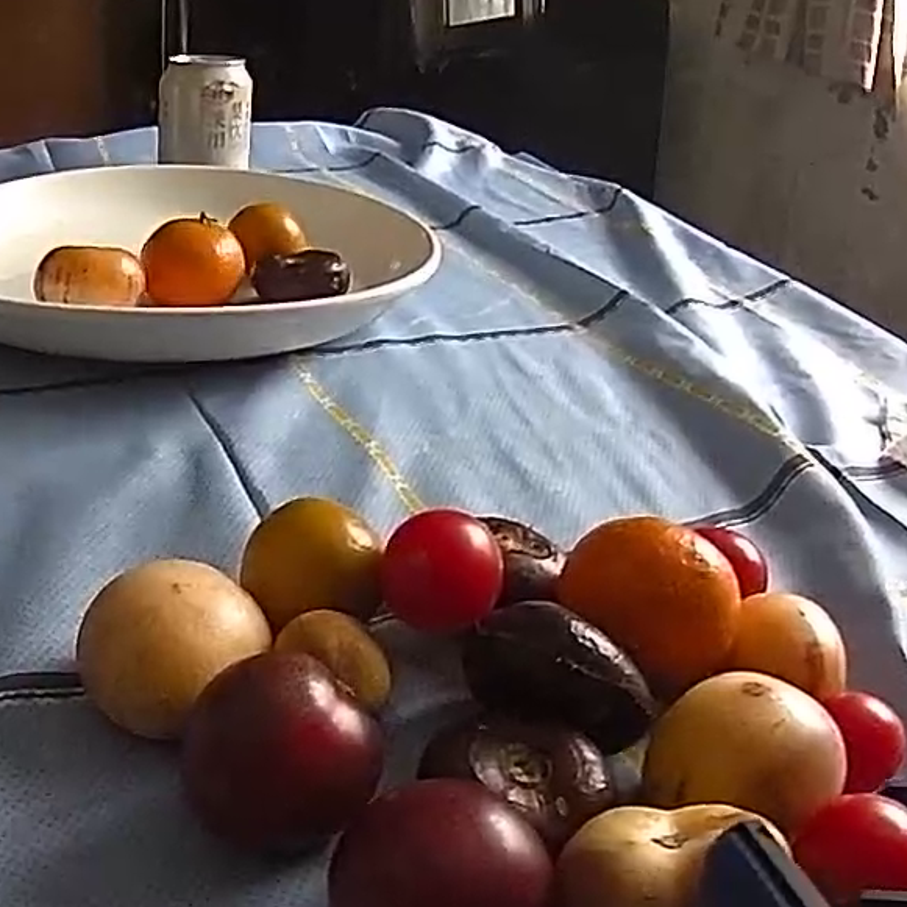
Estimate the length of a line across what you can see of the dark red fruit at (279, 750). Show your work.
Real size: about 3.8 cm
Opposite edges: (203, 823), (345, 690)
Size in the image = sqrt((345 - 203)^2 + (823 - 690)^2) = 195 px
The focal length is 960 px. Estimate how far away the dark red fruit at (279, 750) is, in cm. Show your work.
Distance = focal length * real size / size in the image = 960 * 3.8 / 195 = 18.7 cm
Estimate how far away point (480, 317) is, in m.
0.461
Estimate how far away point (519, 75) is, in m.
1.483
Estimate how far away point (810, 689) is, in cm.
22.0
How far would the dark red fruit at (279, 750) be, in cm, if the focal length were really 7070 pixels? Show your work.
Distance = focal length * real size / size in the image = 7070 * 3.8 / 195 = 137.8 cm
